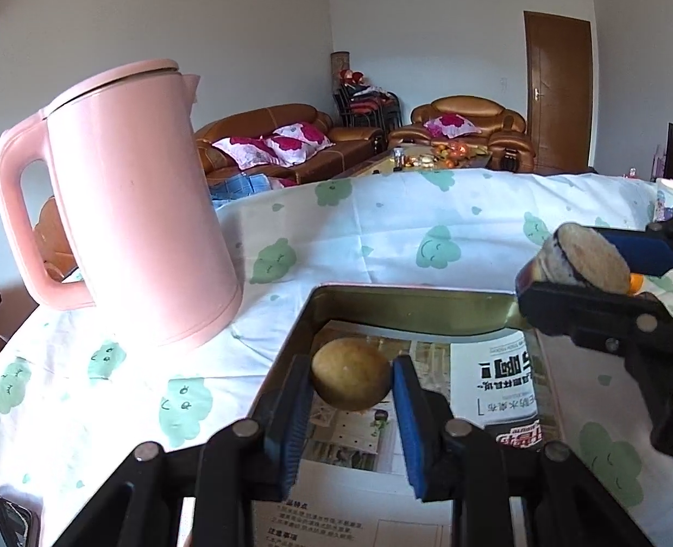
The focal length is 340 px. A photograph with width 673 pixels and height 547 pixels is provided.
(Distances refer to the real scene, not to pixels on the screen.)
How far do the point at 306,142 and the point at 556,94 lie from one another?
123.49 inches

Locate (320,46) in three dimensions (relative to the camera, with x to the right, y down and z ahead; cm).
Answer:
(-24.9, -299.1, 363.6)

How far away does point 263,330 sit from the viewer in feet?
0.879

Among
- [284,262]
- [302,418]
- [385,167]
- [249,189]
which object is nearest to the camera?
[302,418]

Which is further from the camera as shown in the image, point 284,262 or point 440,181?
point 440,181

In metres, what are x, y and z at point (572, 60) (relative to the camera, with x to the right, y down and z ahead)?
(2.813, -2.634, 2.623)

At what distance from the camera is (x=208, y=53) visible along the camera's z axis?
2.331m

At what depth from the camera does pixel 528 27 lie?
2.686 m

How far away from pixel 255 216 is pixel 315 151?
2.579 metres

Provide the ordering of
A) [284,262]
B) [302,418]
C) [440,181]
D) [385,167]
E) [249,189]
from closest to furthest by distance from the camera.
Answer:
[302,418] < [284,262] < [440,181] < [249,189] < [385,167]

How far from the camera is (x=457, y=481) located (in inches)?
2.46

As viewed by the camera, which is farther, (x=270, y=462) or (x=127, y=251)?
(x=127, y=251)

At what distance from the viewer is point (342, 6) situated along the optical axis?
3.502 metres

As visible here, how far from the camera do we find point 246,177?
150.9cm

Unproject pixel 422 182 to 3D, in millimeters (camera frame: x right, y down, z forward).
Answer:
(104, -112, 385)

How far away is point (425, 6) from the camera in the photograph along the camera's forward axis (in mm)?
3086

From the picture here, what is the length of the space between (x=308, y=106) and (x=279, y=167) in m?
1.635

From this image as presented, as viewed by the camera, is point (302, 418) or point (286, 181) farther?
point (286, 181)

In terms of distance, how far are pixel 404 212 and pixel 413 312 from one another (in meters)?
0.173

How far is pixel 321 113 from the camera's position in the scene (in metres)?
3.562

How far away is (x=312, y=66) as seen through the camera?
3613 millimetres

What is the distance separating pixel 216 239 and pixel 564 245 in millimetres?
255

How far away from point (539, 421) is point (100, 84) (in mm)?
339
